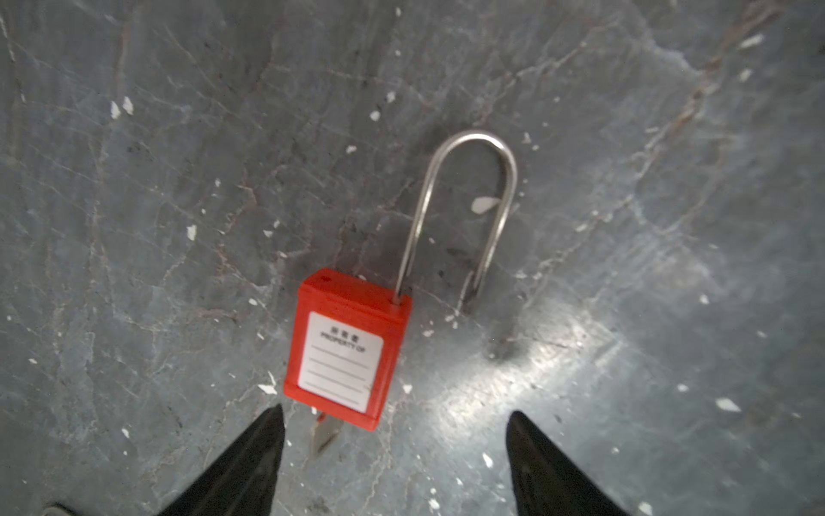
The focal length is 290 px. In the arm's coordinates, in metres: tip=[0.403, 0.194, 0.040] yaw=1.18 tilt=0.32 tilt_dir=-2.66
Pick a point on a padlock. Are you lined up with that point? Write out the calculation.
Padlock: pixel (350, 316)
Going straight down, the gripper lands at: (409, 367)
Error right in the image ≈ -0.016 m
Error up in the image ≈ 0.030 m
Image right, in the arm's axes = (cos(yaw), sin(yaw)) = (cos(1.18), sin(1.18)) = (0.381, 0.925)
Image up, in the arm's axes = (-sin(yaw), cos(yaw)) = (-0.925, 0.381)
Move = error right × image right + error up × image up = -0.016 × (0.381, 0.925) + 0.030 × (-0.925, 0.381) = (-0.034, -0.003) m
Goal = tip + move = (0.403, 0.194) + (-0.034, -0.003) = (0.369, 0.191) m
Distance to move = √((-0.034)² + (-0.003)²) = 0.034 m
Lined up (within 0.02 m)? 0.034 ≥ 0.02, so no
